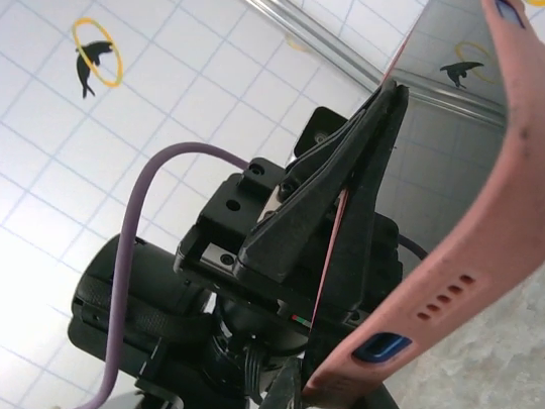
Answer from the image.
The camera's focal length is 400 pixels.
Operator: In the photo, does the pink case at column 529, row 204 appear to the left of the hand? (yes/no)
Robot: no
